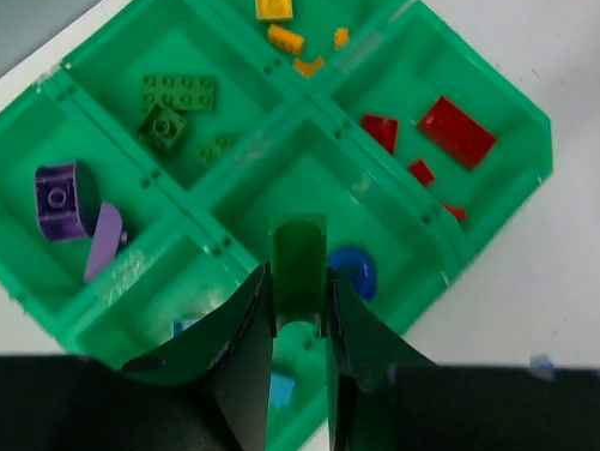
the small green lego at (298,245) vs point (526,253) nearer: small green lego at (298,245)
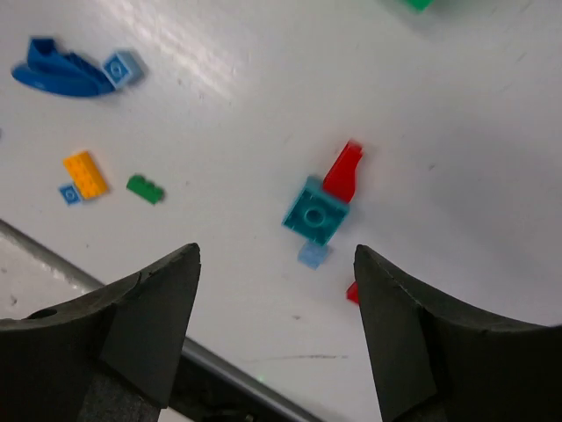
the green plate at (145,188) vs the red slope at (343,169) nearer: red slope
